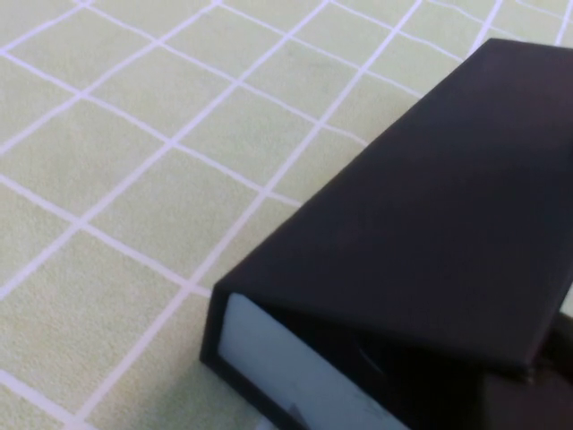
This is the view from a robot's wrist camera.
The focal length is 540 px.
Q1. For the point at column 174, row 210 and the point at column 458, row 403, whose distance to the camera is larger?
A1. The point at column 174, row 210.

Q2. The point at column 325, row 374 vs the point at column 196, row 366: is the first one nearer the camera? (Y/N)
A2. Y.

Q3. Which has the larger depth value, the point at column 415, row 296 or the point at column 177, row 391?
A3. The point at column 177, row 391.

